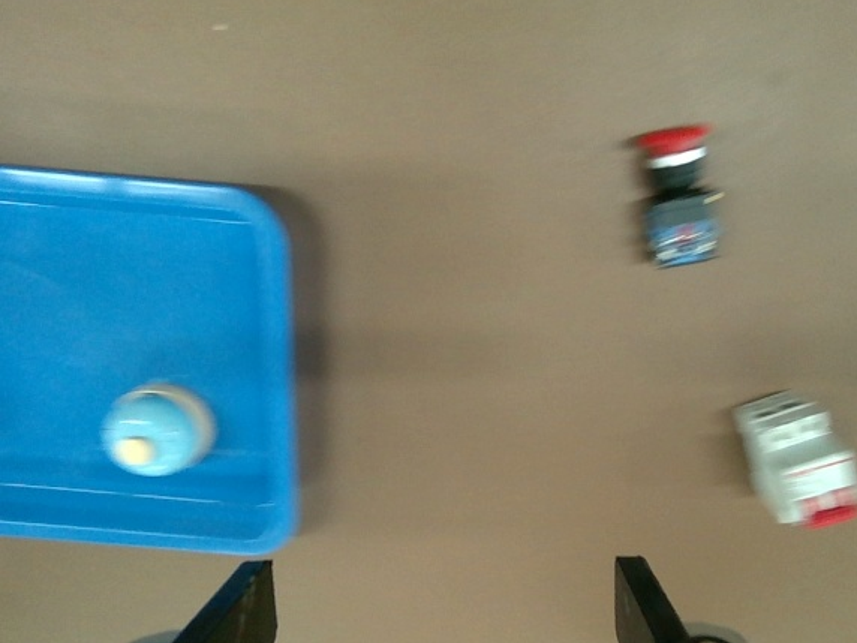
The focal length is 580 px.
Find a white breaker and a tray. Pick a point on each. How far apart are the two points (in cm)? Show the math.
White breaker: pixel (797, 465), depth: about 35.7 cm
Tray: pixel (150, 325), depth: about 39.5 cm
Gap in the image plane: about 43.2 cm
Depth gap = 39.5 - 35.7 = 3.8 cm
Total distance = sqrt(gap in the image plane^2 + depth gap^2) = sqrt(43.2^2 + 3.8^2) = 43.4 cm
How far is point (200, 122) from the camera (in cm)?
35.3
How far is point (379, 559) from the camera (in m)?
0.46
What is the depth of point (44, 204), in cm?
36.8
